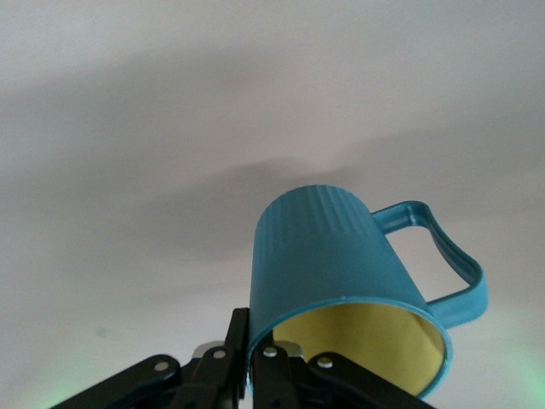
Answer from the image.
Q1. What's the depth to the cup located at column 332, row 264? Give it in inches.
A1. 5.1 inches

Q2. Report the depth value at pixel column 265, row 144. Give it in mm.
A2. 282 millimeters

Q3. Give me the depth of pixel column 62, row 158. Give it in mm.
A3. 297 millimeters

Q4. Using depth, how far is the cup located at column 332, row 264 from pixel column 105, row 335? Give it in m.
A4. 0.395 meters

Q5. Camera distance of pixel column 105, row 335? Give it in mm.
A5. 413 millimeters

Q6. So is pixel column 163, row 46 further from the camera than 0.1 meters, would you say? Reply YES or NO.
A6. YES

